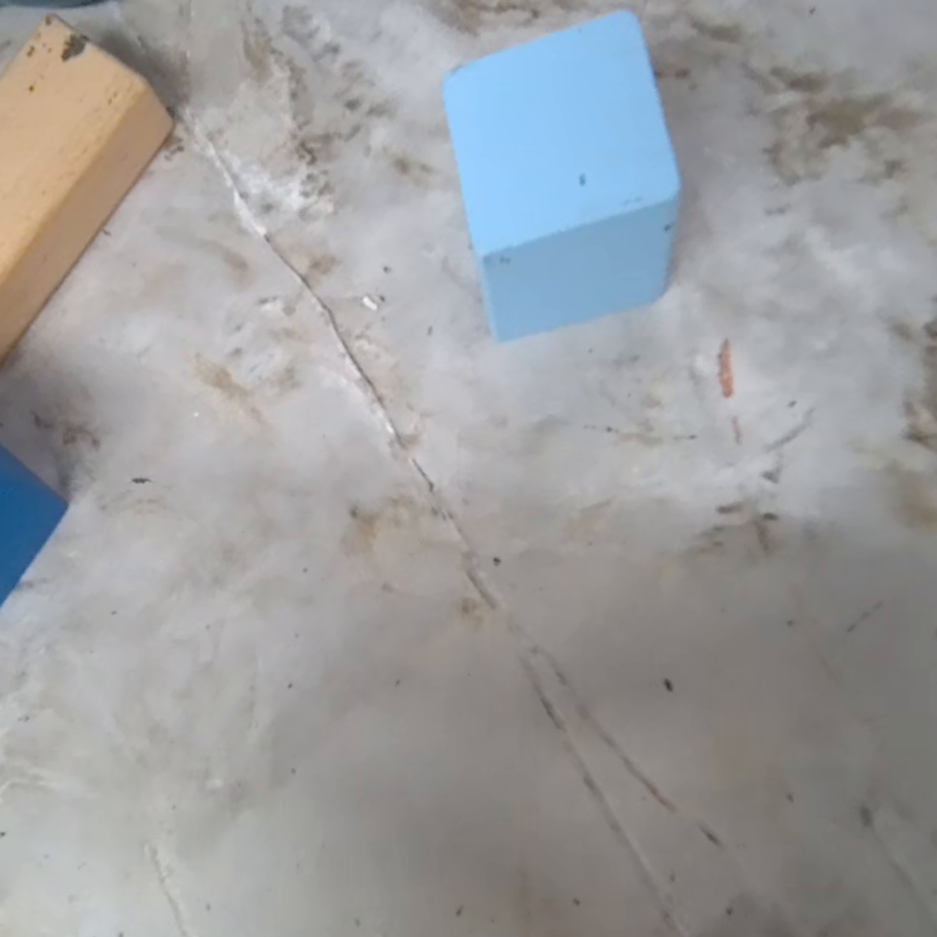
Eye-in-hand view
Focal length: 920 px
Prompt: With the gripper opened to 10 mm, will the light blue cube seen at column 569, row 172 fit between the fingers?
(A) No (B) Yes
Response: A

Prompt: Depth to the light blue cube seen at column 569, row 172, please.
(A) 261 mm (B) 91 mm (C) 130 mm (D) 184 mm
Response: C

